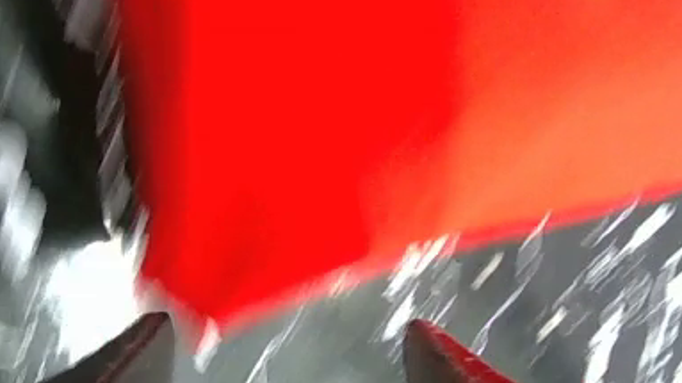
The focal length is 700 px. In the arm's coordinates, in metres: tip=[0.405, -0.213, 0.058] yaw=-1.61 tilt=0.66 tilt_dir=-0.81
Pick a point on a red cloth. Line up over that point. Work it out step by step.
Red cloth: pixel (412, 27)
Spot straight below the gripper: (211, 260)
Gap right in the picture ≈ 0.046 m
Gap up in the picture ≈ 0.060 m
Picture right, in the arm's axes = (cos(yaw), sin(yaw)) = (cos(-1.61), sin(-1.61)) = (-0.039, -0.999)
Picture up, in the arm's axes = (-sin(yaw), cos(yaw)) = (0.999, -0.039)
Move = gap right × picture right + gap up × picture up = 0.046 × (-0.039, -0.999) + 0.060 × (0.999, -0.039) = (0.058, -0.048) m
Target = tip + move = (0.405, -0.213) + (0.058, -0.048) = (0.463, -0.261) m
Distance to move = √(0.058² + (-0.048)²) = 0.075 m
Lined up already (within 0.02 m)? 0.075 ≥ 0.02, so no
